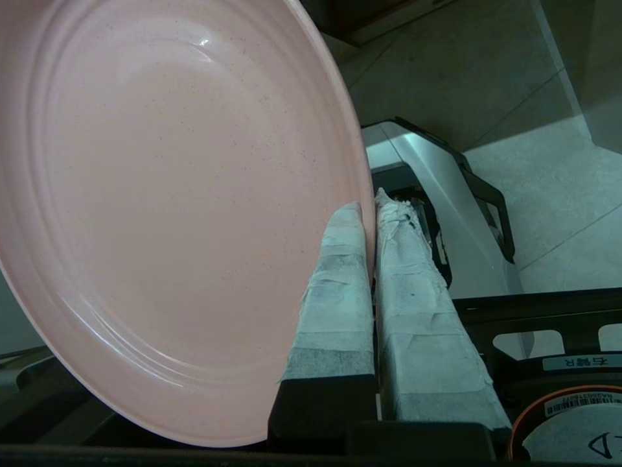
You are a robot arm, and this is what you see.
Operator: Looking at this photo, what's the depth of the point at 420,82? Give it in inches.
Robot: 40.9 in.
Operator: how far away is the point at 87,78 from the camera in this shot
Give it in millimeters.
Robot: 182 mm.
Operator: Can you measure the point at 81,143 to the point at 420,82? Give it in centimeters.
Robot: 99.0 cm.
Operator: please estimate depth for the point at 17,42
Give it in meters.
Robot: 0.172 m.
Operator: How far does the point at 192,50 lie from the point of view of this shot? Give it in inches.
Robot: 6.5 in.
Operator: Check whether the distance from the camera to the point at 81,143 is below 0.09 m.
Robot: Nope.
